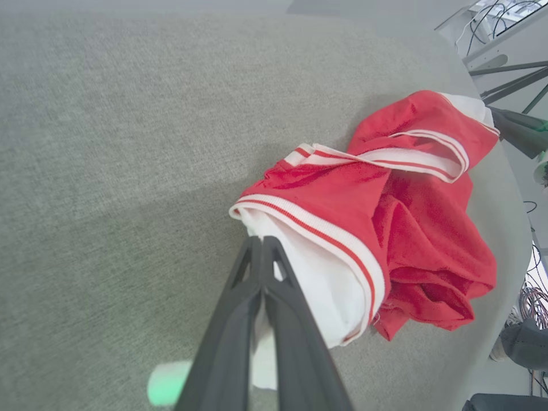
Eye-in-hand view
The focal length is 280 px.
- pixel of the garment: 405,228
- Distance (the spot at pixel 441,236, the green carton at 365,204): not found
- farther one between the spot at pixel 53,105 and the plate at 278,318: no plate in view
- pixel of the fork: not found
